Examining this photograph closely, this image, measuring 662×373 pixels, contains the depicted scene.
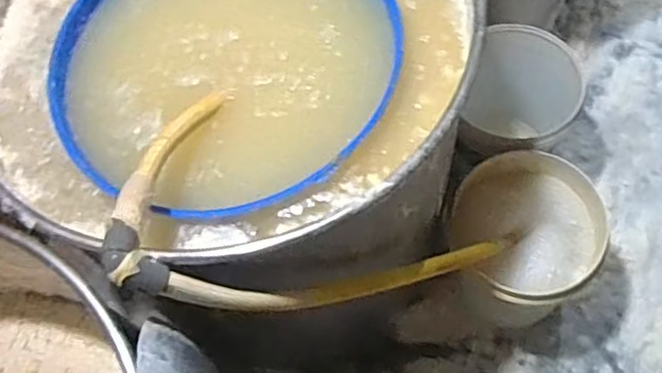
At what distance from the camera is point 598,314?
5.096 feet

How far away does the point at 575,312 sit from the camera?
1.577m

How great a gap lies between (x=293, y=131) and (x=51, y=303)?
538mm

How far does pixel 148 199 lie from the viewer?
0.854 metres

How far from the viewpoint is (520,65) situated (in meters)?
1.525

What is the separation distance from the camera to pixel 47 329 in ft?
3.788

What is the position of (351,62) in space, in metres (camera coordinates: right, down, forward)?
(0.033, -0.194, 1.036)

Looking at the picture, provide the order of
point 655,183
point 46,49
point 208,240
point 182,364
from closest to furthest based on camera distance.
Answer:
1. point 182,364
2. point 208,240
3. point 46,49
4. point 655,183

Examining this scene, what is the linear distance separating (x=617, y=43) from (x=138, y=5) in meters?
1.372

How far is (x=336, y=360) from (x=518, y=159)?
0.619m

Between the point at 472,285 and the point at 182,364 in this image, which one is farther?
the point at 472,285

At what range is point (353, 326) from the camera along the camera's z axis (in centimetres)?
156.2

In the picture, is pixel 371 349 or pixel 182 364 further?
pixel 371 349

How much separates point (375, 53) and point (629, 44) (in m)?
1.168

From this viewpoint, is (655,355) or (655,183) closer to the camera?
(655,355)

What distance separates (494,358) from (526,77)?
0.659 meters

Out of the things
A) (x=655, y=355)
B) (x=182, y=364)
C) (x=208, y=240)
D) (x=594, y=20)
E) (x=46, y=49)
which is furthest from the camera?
(x=594, y=20)

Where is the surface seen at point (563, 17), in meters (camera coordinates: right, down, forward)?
(0.646, -0.468, 1.804)

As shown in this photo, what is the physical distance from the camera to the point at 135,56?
3.515 ft

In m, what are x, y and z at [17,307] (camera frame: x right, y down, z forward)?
(-0.541, 0.208, 1.190)

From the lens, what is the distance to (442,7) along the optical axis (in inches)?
41.76

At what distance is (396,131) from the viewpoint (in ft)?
3.196

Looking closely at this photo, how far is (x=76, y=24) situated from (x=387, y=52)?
0.508 meters
